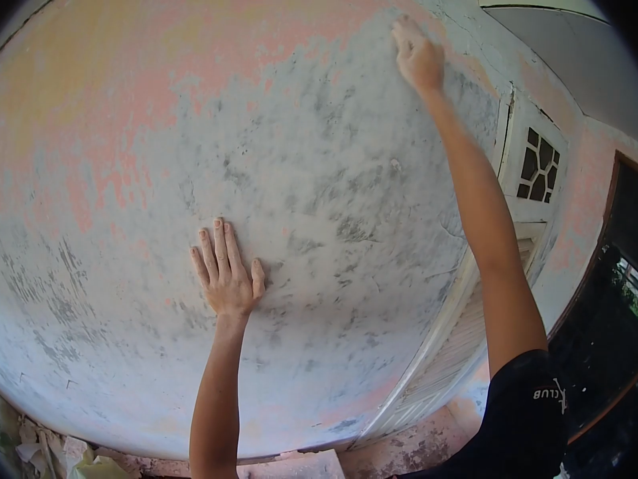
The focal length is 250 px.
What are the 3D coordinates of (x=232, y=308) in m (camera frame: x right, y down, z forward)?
(-0.144, 0.115, 0.378)

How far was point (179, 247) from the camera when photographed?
0.336 metres

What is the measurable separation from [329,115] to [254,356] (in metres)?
0.508

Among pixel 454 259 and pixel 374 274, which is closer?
pixel 374 274

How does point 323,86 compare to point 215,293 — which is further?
point 215,293

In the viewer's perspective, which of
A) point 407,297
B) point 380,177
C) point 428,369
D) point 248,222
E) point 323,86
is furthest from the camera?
point 428,369

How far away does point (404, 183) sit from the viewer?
41.7 cm

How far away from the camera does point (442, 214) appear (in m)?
0.488

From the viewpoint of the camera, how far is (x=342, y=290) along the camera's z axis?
0.487m

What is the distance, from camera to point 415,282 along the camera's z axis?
55.7cm

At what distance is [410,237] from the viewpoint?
483mm

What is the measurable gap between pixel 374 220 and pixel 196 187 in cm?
30.1

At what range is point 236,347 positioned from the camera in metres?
0.353

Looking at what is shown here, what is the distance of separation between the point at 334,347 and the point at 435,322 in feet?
1.173

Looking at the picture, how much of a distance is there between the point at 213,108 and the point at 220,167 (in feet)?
0.275

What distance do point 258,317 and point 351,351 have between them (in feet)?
0.982

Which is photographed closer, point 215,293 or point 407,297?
point 215,293

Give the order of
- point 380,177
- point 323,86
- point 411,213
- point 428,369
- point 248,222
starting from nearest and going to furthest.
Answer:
point 323,86 < point 248,222 < point 380,177 < point 411,213 < point 428,369

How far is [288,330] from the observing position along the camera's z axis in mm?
496

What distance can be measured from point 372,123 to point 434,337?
72.3cm

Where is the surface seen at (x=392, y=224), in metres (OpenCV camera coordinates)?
(0.139, -0.029, 0.452)

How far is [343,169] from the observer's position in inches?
14.56

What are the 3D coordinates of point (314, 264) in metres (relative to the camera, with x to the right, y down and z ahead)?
(-0.008, 0.044, 0.435)
